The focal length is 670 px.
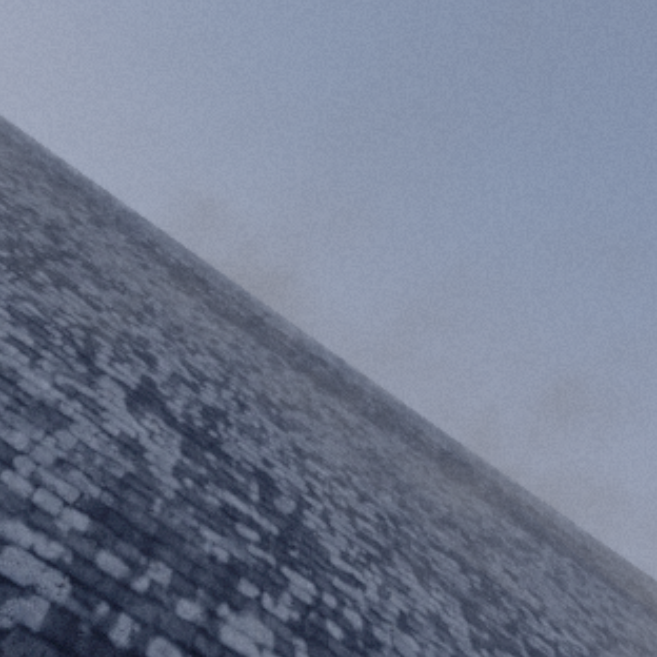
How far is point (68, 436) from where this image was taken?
8.01m

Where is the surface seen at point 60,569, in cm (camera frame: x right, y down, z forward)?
(-234, 203, 678)

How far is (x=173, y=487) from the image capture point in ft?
27.9

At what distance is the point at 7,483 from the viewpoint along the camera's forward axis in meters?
7.08

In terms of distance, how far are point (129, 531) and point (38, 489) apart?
99cm

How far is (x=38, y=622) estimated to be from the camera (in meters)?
6.29

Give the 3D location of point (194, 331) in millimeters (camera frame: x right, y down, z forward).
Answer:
(-2224, -72, 11983)

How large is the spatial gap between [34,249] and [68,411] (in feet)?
11.3

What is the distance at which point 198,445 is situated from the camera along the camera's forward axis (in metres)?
9.49

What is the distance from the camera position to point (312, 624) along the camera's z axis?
832 cm

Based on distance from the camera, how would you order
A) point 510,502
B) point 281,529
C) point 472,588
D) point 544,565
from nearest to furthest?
point 281,529
point 472,588
point 544,565
point 510,502

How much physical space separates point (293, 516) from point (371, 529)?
163 cm

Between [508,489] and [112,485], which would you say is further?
[508,489]

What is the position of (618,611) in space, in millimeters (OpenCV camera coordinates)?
(5836, 5431, 14349)

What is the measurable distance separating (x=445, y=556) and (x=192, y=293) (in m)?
6.38

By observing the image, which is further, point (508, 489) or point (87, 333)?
point (508, 489)

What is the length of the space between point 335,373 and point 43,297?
21.0 feet

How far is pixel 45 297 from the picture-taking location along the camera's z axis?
975cm

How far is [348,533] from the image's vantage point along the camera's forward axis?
10269 mm

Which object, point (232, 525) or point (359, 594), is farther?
point (359, 594)

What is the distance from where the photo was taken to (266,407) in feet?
38.0

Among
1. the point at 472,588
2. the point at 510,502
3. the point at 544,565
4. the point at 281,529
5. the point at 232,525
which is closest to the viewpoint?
the point at 232,525

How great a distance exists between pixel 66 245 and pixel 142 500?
5.13 metres
